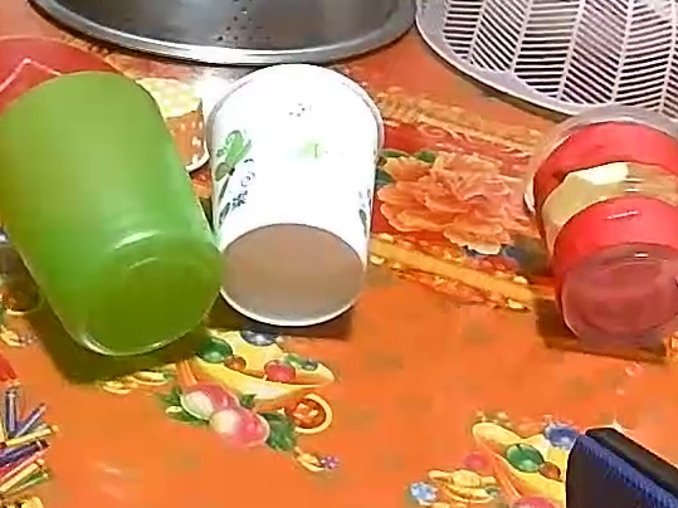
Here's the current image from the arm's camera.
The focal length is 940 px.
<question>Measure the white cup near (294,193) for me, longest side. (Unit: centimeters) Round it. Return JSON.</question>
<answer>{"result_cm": 10}</answer>
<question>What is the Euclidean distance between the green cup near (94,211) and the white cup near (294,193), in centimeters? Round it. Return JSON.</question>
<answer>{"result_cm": 7}</answer>
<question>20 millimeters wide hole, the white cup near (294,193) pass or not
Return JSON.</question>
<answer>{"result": false}</answer>
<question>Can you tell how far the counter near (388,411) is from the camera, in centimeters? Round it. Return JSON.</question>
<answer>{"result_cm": 31}</answer>
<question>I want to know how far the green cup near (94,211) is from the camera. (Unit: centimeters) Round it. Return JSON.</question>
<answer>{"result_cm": 29}</answer>
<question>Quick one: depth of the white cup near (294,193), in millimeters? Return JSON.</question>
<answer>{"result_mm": 312}</answer>
